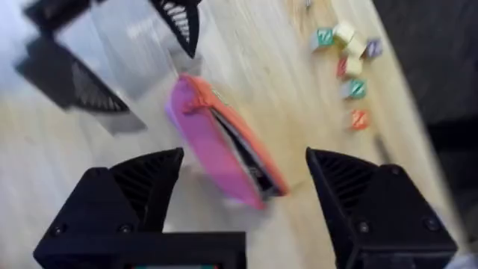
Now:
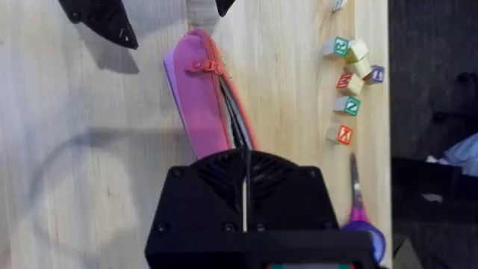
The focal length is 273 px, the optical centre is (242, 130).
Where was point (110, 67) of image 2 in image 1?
[121, 131]
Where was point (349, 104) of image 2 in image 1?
[354, 88]
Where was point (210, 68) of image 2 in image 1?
[200, 103]
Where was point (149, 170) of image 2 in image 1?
[183, 210]
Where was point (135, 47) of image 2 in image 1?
[127, 108]
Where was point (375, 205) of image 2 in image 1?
[423, 178]
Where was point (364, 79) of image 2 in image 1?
[361, 58]
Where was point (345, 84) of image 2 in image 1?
[343, 69]
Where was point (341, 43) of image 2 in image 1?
[324, 33]
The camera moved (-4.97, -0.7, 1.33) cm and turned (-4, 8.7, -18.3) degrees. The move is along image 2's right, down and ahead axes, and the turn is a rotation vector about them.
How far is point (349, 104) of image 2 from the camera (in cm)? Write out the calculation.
Match in image 1: (354, 88)
Lens distortion: small
Corrected for the turn = (354, 88) rotated by (4, -8.7, 18.3) degrees = (319, 101)
Parallax in x = 319 - 349 = -30 px
Pixels from centre = 319 - 242 = 77 px
Depth = (focal length × move right - pixels from centre × move ahead) / parallax = (273 × (-4.97) - 77 × 1.33) / (-30) = (-1356.81 - 102.41) / (-30) = -1459.22 / (-30) = 48.6 cm
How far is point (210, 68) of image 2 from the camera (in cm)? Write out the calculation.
Match in image 1: (200, 103)
Lens distortion: small
Corrected for the turn = (200, 103) rotated by (4, -8.7, 18.3) degrees = (171, 63)
Parallax in x = 171 - 210 = -39 px
Pixels from centre = 171 - 242 = -71 px
Depth = (focal length × move right - pixels from centre × move ahead) / parallax = (273 × (-4.97) - (-71) × 1.33) / (-39) = (-1356.81 - (-94.43)) / (-39) = -1262.38 / (-39) = 32.4 cm
